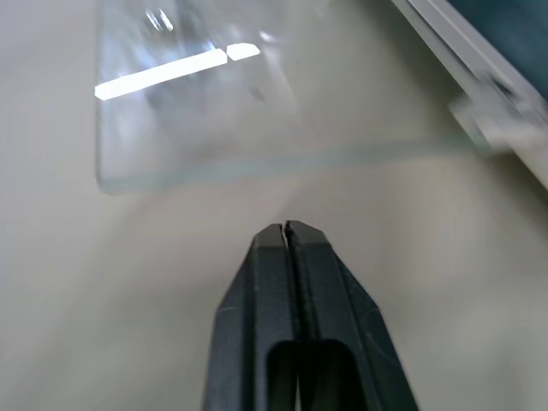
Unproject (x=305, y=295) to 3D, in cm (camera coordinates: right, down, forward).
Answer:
(0.7, 1.8, 6.5)

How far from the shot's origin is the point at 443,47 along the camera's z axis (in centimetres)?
12.2

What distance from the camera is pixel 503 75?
108 millimetres

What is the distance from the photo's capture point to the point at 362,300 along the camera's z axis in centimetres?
6.6

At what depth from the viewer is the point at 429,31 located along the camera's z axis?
4.99 inches

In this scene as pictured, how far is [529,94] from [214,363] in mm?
120

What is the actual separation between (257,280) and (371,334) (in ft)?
0.075

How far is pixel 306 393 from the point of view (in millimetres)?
63

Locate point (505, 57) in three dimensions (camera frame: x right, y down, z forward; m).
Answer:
(0.079, -0.049, 0.111)

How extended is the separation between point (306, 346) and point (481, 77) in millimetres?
107

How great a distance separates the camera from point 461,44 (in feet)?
0.386

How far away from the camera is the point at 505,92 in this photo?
0.107 m

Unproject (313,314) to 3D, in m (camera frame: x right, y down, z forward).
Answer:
(0.008, 0.020, 0.061)

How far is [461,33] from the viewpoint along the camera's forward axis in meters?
0.119

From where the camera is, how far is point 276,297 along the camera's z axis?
63mm
